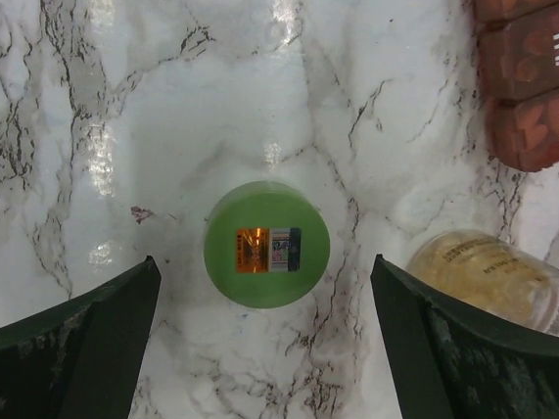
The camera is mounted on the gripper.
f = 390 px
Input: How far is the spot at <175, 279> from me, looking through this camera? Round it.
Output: Approximately 16 centimeters.
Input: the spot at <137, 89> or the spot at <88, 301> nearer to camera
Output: Should be the spot at <88, 301>.
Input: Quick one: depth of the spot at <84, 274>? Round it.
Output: 16 centimeters, roughly.
